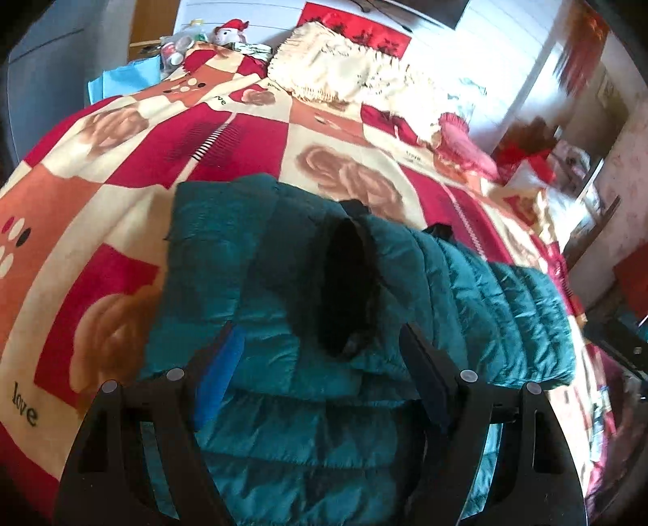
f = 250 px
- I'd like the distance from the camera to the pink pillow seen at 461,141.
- 818 mm.
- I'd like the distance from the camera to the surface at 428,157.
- 768 mm.
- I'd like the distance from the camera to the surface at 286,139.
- 431 mm.
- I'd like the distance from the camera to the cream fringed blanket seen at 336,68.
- 724 mm.
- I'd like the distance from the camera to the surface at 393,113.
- 806 mm.
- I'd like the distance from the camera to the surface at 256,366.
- 143 mm.
